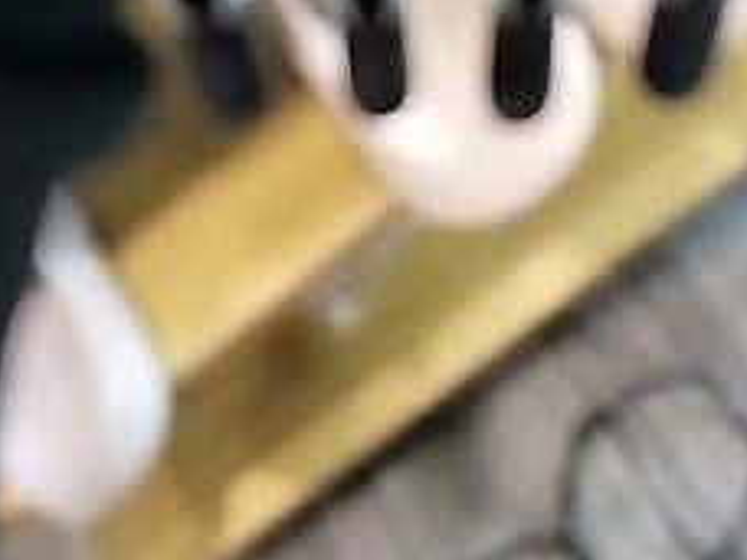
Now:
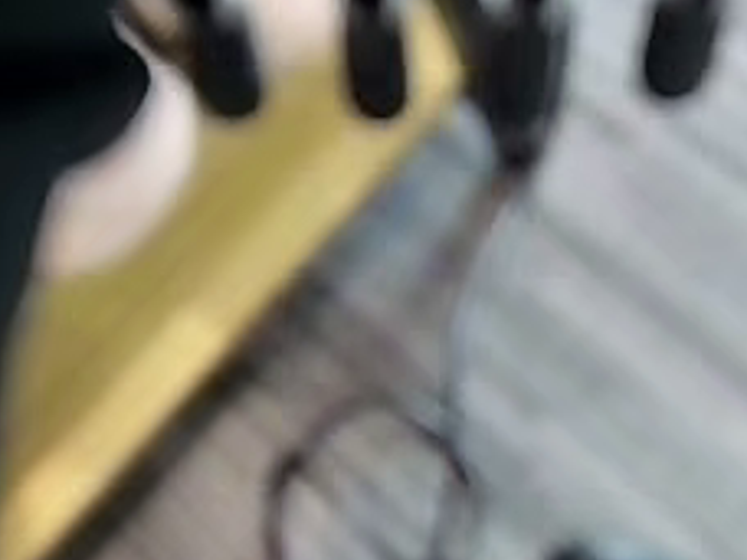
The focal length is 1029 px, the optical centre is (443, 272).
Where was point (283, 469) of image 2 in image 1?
[589, 422]
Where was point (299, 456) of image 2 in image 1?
[607, 414]
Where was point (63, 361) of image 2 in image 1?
[418, 278]
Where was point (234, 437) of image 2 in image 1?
[549, 380]
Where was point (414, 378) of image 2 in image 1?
[740, 364]
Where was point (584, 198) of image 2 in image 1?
out of view
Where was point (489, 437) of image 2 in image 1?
out of view
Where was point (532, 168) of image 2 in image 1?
out of view
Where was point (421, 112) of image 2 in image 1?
out of view
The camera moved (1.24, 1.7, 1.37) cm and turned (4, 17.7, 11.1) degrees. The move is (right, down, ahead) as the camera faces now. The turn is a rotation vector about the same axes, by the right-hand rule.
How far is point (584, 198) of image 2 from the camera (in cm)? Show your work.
Match in image 1: out of view, so can't triangulate
Depth ≈ 63.9 cm
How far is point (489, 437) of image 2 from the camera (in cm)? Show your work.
Match in image 1: out of view, so can't triangulate
Depth ≈ 61.3 cm
